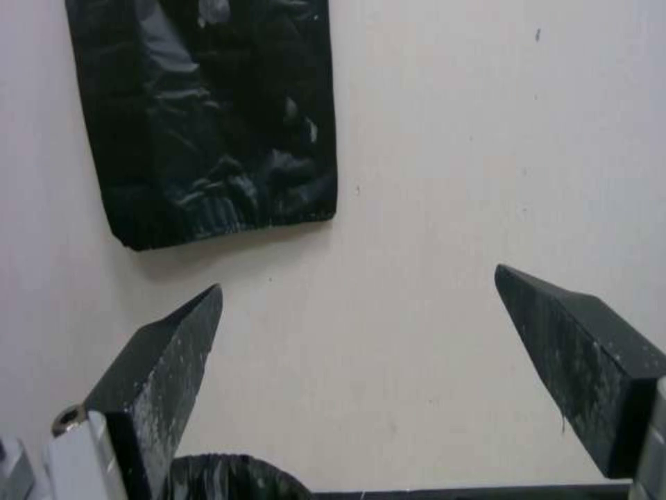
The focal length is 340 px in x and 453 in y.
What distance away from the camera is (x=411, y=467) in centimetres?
54.9

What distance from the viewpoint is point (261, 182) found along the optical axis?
1.384 ft

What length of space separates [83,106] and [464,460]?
650 mm

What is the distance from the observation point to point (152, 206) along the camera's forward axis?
0.398 metres

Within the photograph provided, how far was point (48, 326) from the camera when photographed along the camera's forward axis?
500 millimetres

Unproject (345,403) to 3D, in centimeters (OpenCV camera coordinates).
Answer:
(2.0, 17.7, 52.3)

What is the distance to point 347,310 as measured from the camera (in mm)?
488

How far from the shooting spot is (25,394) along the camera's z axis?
0.529 metres

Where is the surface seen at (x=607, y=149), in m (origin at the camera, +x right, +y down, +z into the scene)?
(0.353, -0.098, 0.426)

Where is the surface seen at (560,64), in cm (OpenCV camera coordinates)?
(27.9, -17.1, 40.6)

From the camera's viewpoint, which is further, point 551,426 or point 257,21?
point 551,426

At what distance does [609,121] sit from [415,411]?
0.394 meters

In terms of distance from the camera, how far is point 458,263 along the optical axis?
1.532ft

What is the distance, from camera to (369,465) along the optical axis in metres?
0.550

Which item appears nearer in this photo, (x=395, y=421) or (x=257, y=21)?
(x=257, y=21)

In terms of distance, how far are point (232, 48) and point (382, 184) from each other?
21.9cm

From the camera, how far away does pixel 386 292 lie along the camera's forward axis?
1.575 feet

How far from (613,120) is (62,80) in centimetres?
69.5

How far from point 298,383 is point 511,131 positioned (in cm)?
39.7

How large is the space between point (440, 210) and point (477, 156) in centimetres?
6.8
